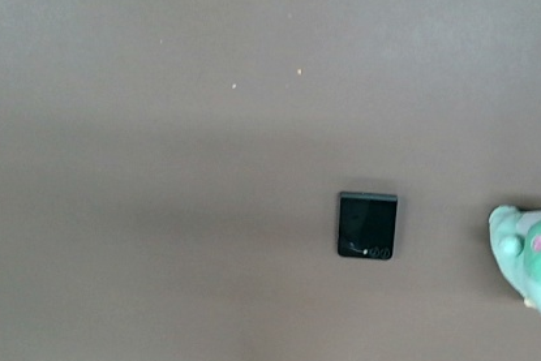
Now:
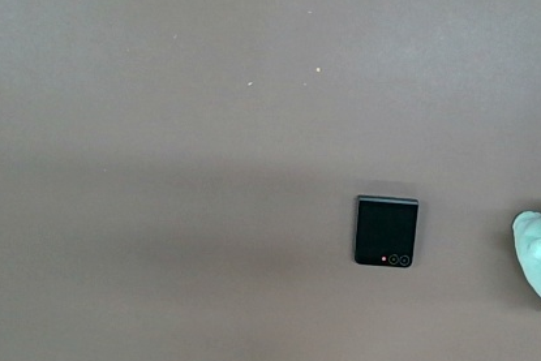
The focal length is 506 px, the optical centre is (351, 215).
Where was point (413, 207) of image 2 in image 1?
[393, 203]
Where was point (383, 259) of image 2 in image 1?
[365, 253]
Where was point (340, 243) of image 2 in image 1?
[324, 236]
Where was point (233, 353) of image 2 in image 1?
[226, 340]
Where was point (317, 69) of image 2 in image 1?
[298, 71]
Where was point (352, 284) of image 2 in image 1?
[336, 275]
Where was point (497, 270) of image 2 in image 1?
[474, 261]
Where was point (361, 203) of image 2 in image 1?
[343, 200]
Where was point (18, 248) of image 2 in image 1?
[21, 243]
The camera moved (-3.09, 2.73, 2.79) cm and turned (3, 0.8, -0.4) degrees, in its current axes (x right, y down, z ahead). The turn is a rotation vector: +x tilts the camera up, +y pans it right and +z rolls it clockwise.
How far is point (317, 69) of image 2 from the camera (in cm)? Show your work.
Same point in image 1: (298, 71)
Lens distortion: small
With the camera's turn undone = (298, 71) rotated by (-3, -0.8, 0.4) degrees = (293, 99)
Disparity in y = 99 - 69 = 30 px
Pixels from centre = 99 - 215 = -116 px
Depth = (focal length · move down - pixels from centre · move ahead) / disparity = (506 · 2.73 - (-116) · 2.79) / 30 = (1381.38 - (-323.64)) / 30 = 1705.02 / 30 = 56.8 cm
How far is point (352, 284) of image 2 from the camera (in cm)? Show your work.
Same point in image 1: (336, 275)
Lens distortion: small
With the camera's turn undone = (336, 275) rotated by (-3, -0.8, 0.4) degrees = (328, 302)
Disparity in x = 328 - 352 = -24 px
Pixels from centre = 328 - 351 = -23 px
Depth = (focal length · move right - pixels from centre · move ahead) / disparity = (506 · (-3.09) - (-23) · 2.79) / (-24) = (-1563.54 - (-64.17)) / (-24) = -1499.37 / (-24) = 62.5 cm
